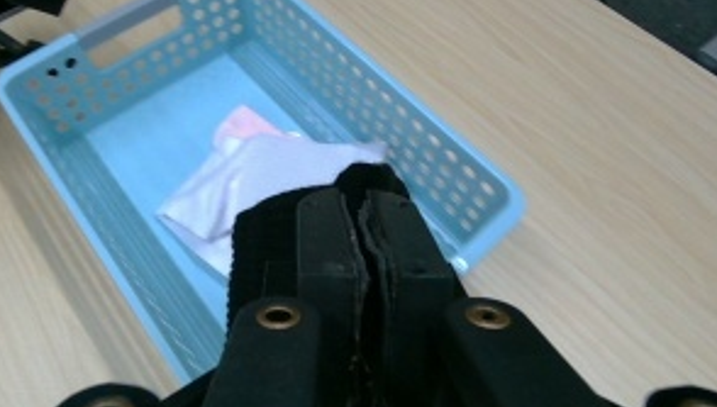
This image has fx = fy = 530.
(1) Is the separation between pixel (267,374) and the camera under 9 centimeters? Write 1 for yes and 0 for no.
Solution: 1
(2) Pixel (571,147) is less than 18 centimeters from camera, true? Write 1 for yes and 0 for no.
Solution: 0
(3) For this image, determine the depth of pixel (606,318). Round it. Reply in plain English.
Solution: The z-distance from the camera to pixel (606,318) is 37 centimeters.
(4) From the camera, how far is pixel (376,242)? Round it. Reply in plain English.
Solution: Along the camera's viewing axis, pixel (376,242) is 9 centimeters out.
(5) Could you estimate how far pixel (169,59) is from the camera? Round it. Reply in plain English.
Solution: The camera depth at pixel (169,59) is 42 centimeters.
(6) Tell me the distance from the camera to pixel (176,98). Round it. Reply in plain English.
Solution: Pixel (176,98) appears at a camera distance of 43 centimeters.
(7) How far into the scene is pixel (632,69), counting from the camera? Round it. Reply in plain English.
Solution: Along the camera's viewing axis, pixel (632,69) is 48 centimeters out.
